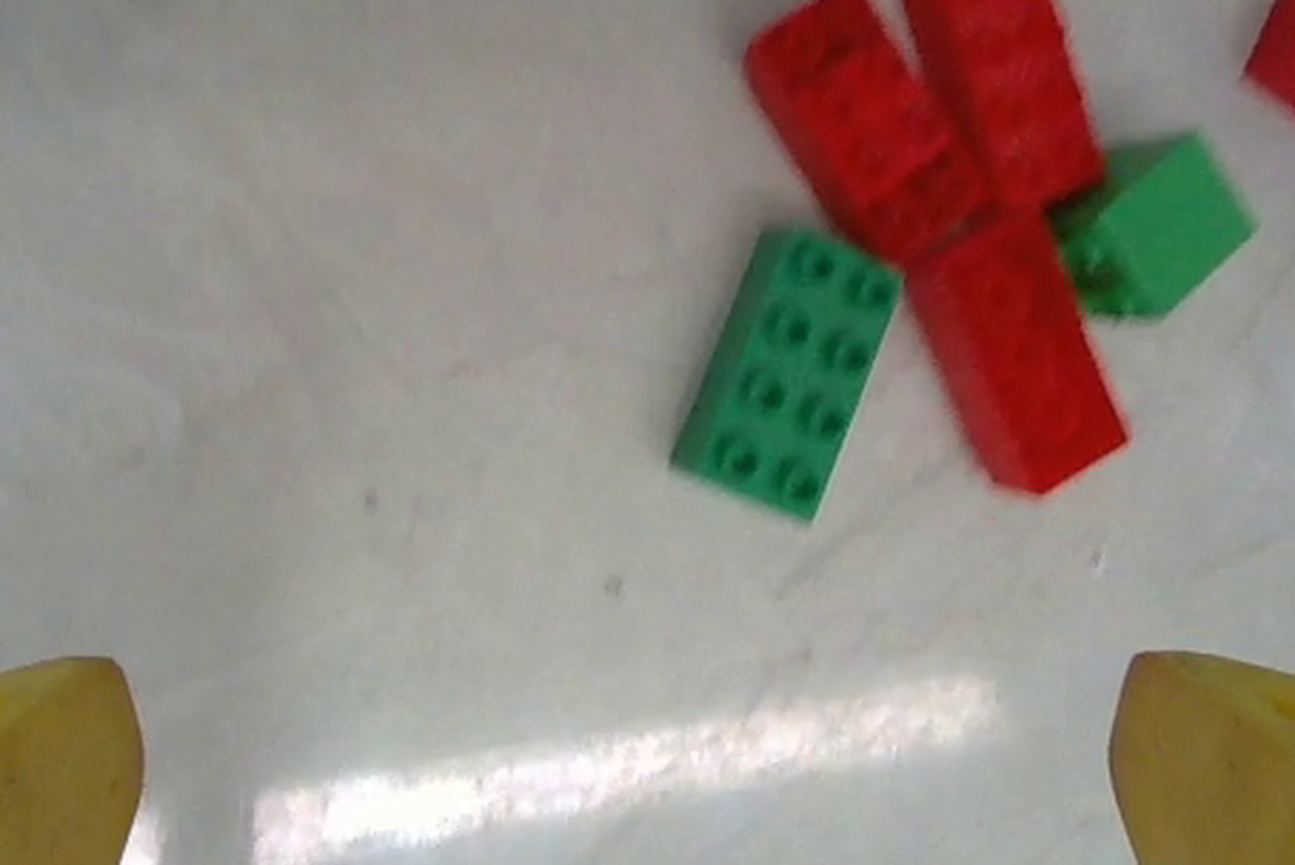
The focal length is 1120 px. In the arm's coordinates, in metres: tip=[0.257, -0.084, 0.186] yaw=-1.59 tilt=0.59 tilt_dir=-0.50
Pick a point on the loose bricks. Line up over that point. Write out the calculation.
Loose bricks: at (988, 318)
Where the gripper would land: (403, 493)
Gap right in the picture ≈ 0.137 m
Gap up in the picture ≈ 0.039 m
Picture right, in the arm's axes = (cos(yaw), sin(yaw)) = (cos(-1.59), sin(-1.59)) = (-0.019, -1.000)
Picture up, in the arm's axes = (-sin(yaw), cos(yaw)) = (1.000, -0.019)
Move = gap right × picture right + gap up × picture up = 0.137 × (-0.019, -1.000) + 0.039 × (1.000, -0.019) = (0.036, -0.138) m
New position = tip + move = (0.257, -0.084) + (0.036, -0.138) = (0.293, -0.222) m
Distance to move = √(0.036² + (-0.138)²) = 0.143 m
Lined up to begin with (within 0.02 m)? 0.143 ≥ 0.02, so no
